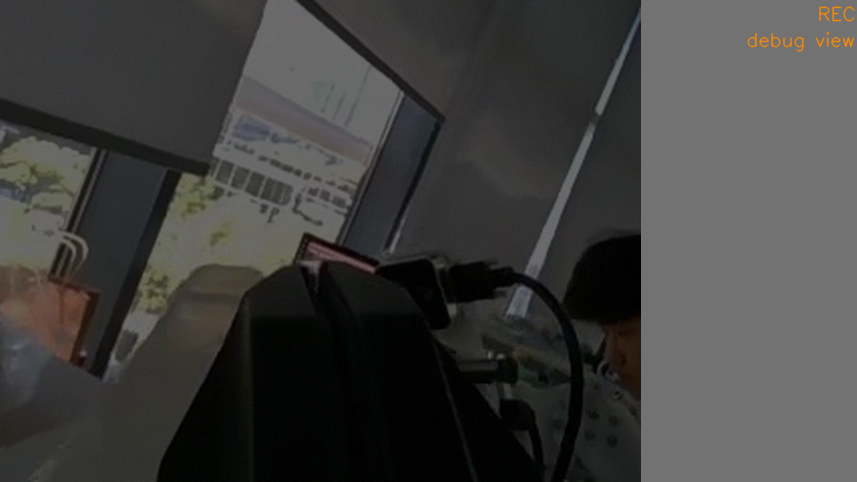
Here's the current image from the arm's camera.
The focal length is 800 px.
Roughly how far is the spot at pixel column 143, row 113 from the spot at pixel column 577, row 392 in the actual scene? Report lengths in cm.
102.2 cm.
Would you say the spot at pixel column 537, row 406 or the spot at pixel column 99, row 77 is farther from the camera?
The spot at pixel column 99, row 77.
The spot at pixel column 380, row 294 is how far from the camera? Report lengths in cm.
8.2 cm.
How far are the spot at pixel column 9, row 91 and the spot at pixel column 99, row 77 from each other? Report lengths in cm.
17.6 cm.
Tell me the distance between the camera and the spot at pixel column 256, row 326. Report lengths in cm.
7.5 cm.
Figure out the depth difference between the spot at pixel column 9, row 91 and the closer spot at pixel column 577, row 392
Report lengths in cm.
61.2 cm.
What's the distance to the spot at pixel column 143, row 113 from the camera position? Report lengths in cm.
129.1 cm.
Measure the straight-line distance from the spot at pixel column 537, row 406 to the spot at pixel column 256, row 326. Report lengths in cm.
34.0 cm.
